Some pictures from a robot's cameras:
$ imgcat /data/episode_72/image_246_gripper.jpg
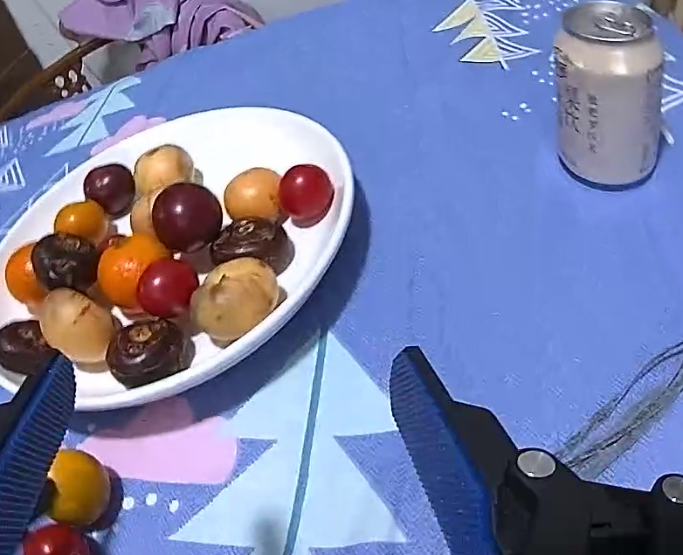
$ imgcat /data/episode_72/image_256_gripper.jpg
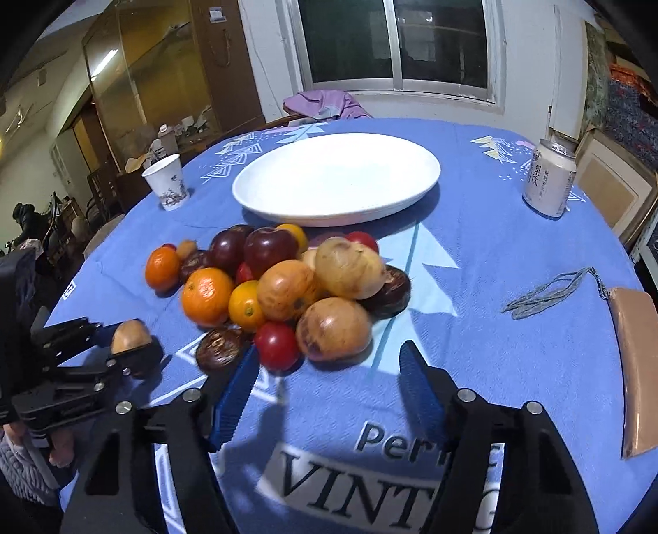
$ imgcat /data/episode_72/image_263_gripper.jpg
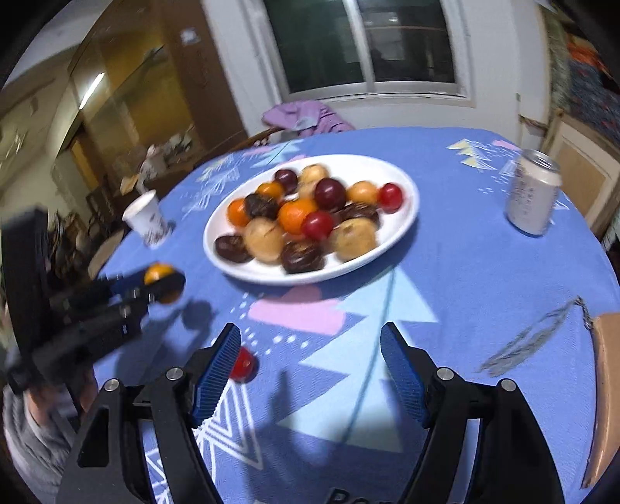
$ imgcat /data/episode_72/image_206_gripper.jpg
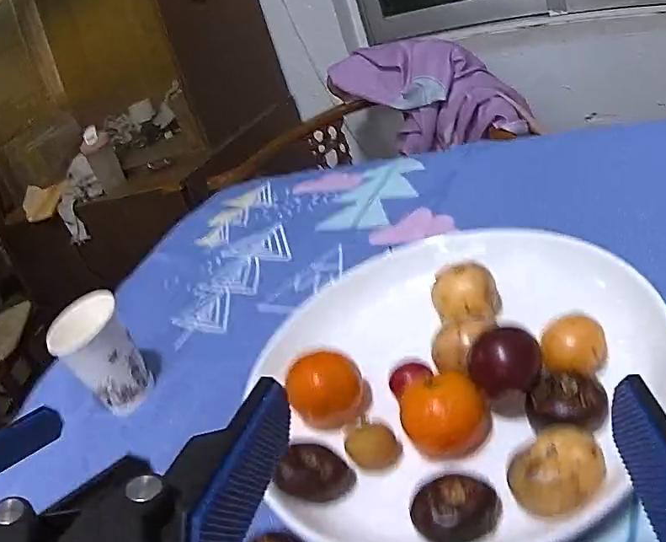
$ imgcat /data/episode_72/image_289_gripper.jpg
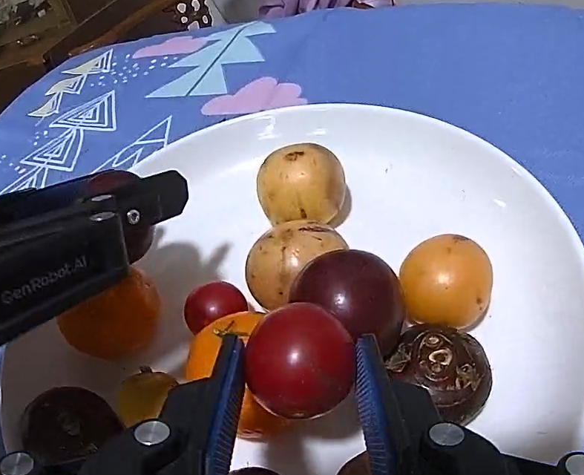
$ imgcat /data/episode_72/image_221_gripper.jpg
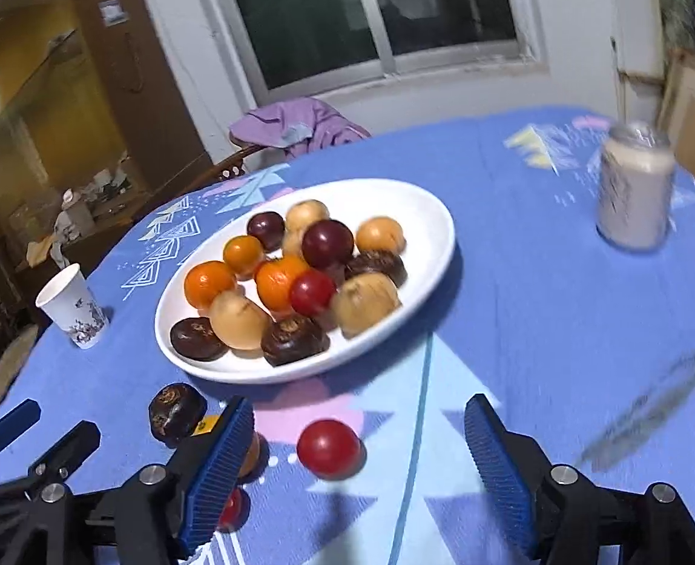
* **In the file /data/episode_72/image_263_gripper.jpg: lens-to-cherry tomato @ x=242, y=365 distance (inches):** 6.4
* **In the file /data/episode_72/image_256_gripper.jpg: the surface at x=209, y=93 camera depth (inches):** 34.3
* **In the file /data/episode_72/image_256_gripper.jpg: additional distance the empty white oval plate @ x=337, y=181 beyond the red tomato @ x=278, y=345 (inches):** 6.5
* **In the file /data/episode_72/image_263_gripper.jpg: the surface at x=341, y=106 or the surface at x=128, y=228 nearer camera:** surface at x=341, y=106
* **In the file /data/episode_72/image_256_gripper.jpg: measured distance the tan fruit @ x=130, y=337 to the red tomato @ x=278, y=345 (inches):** 4.9
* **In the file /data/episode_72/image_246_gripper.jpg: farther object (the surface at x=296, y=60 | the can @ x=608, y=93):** surface at x=296, y=60
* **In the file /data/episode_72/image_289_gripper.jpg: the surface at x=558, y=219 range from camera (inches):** 6.6
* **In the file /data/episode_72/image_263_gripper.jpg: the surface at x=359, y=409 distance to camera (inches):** 5.5
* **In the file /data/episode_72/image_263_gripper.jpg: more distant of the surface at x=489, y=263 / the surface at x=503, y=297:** surface at x=489, y=263
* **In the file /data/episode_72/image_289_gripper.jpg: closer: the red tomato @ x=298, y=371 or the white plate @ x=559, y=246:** red tomato
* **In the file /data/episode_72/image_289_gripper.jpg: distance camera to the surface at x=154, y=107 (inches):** 14.9
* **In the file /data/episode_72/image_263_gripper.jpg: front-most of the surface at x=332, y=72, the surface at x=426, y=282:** surface at x=426, y=282
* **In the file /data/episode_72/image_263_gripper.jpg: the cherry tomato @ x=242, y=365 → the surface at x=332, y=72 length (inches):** 60.4
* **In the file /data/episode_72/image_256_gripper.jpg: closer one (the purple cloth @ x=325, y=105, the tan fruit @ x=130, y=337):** tan fruit
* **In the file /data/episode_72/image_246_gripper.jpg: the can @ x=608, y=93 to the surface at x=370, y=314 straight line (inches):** 6.6
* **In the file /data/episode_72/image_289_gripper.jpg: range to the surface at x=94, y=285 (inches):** 4.4
